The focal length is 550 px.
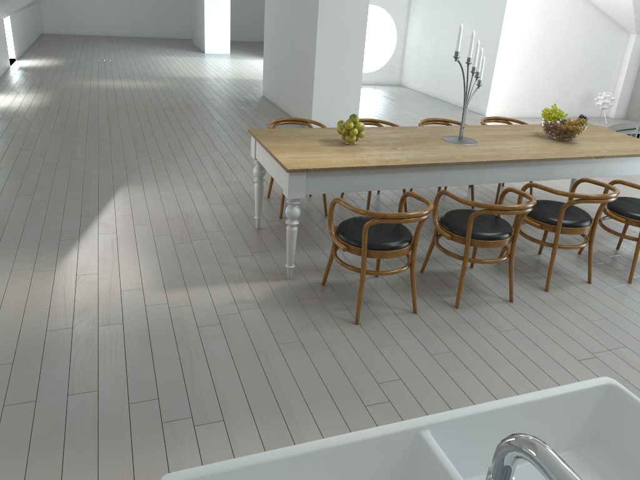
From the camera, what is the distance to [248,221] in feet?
15.1

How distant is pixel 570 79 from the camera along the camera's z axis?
972 centimetres

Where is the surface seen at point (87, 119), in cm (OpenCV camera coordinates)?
(-313, -140, 747)

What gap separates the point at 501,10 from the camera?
9.04 meters

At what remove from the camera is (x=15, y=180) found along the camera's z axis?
5.12 metres

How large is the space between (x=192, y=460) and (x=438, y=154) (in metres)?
2.57

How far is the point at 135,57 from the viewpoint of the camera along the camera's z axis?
13.6 meters

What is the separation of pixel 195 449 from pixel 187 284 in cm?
141

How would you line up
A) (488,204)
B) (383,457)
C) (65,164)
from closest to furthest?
1. (383,457)
2. (488,204)
3. (65,164)

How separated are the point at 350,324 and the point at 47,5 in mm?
17891

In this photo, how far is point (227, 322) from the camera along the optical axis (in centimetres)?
320

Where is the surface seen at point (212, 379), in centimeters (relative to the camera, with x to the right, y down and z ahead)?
(-53, 77, 273)

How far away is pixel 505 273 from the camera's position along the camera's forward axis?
4023 millimetres

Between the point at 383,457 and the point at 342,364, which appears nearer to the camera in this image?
the point at 383,457

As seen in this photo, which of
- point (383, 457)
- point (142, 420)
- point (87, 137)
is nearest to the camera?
point (383, 457)

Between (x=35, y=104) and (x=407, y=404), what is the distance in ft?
24.9

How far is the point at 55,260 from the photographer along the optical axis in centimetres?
374

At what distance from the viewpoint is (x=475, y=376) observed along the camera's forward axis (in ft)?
9.49

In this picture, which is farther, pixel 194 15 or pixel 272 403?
pixel 194 15

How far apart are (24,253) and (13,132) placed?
3.48 metres

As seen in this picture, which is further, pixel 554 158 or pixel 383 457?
pixel 554 158

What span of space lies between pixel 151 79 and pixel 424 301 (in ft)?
29.0

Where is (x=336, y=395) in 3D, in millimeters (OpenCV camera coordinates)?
(80, 834, 2679)
